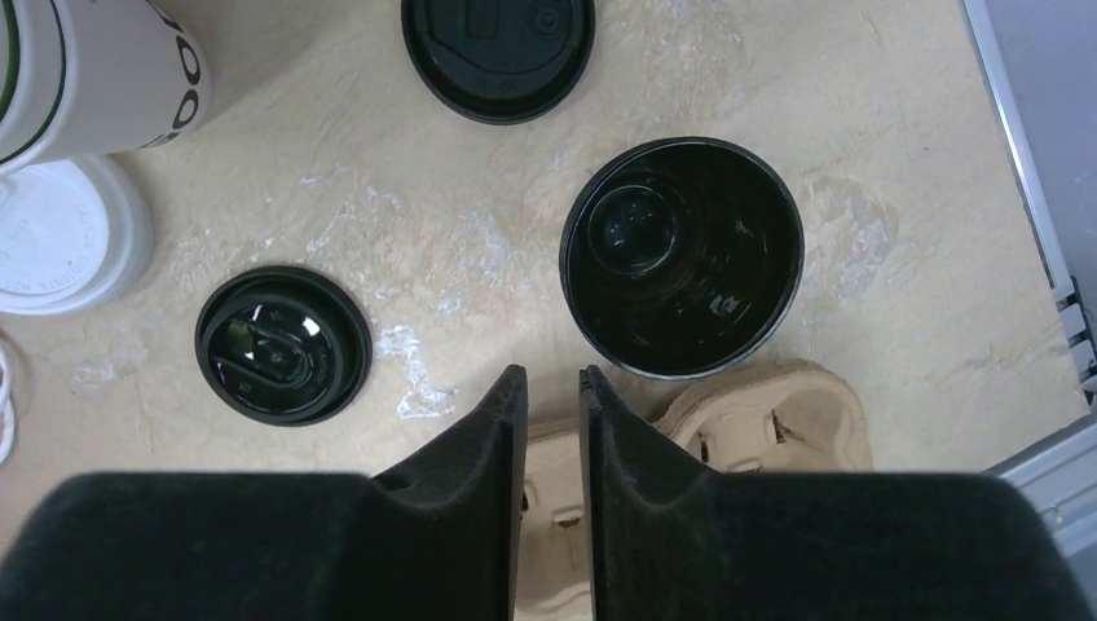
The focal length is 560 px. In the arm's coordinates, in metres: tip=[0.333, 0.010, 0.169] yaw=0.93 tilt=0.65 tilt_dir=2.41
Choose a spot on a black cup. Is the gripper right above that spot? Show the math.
Black cup: pixel (683, 232)
Where the gripper would land: (537, 274)
Gap right in the image ≈ 0.075 m
Gap up in the image ≈ 0.023 m
Image right, in the arm's axes = (cos(yaw), sin(yaw)) = (cos(0.93), sin(0.93)) = (0.598, 0.802)
Image up, in the arm's axes = (-sin(yaw), cos(yaw)) = (-0.802, 0.598)
Move = gap right × image right + gap up × image up = 0.075 × (0.598, 0.802) + 0.023 × (-0.802, 0.598) = (0.026, 0.074) m
Target = tip + move = (0.333, 0.010) + (0.026, 0.074) = (0.359, 0.084) m
Distance to move = √(0.026² + 0.074²) = 0.078 m
Lined up (within 0.02 m)? 0.078 ≥ 0.02, so no
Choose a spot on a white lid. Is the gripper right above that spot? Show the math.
White lid: pixel (74, 212)
Where the gripper would land: (537, 274)
Gap right in the image ≈ -0.210 m
Gap up in the image ≈ 0.037 m
Image right, in the arm's axes = (cos(yaw), sin(yaw)) = (cos(0.93), sin(0.93)) = (0.598, 0.802)
Image up, in the arm's axes = (-sin(yaw), cos(yaw)) = (-0.802, 0.598)
Move = gap right × image right + gap up × image up = -0.210 × (0.598, 0.802) + 0.037 × (-0.802, 0.598) = (-0.155, -0.146) m
Target = tip + move = (0.333, 0.010) + (-0.155, -0.146) = (0.178, -0.136) m
Distance to move = √((-0.155)² + (-0.146)²) = 0.213 m
Lined up (within 0.02 m)? 0.213 ≥ 0.02, so no
